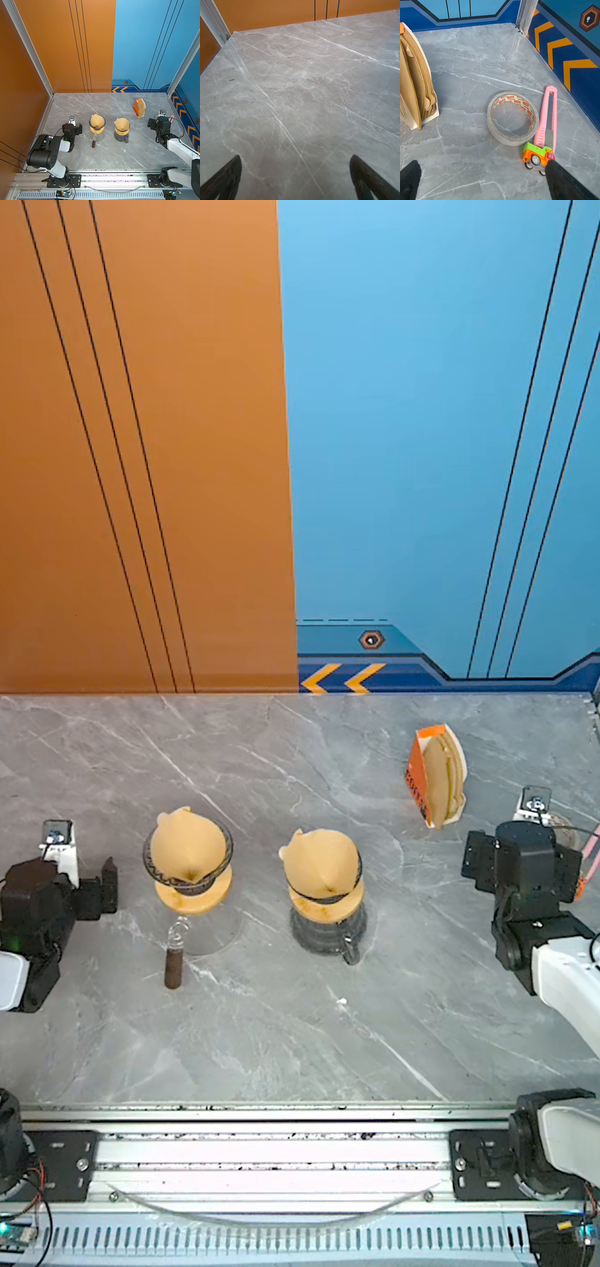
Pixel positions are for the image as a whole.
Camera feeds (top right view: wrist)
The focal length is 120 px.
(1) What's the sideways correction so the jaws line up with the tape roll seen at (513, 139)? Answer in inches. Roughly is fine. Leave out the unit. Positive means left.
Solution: -2
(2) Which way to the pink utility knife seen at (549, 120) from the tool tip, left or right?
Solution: right
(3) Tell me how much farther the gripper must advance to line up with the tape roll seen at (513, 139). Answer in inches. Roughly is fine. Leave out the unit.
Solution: 3
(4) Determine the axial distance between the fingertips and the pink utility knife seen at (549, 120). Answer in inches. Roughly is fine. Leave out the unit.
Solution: 5
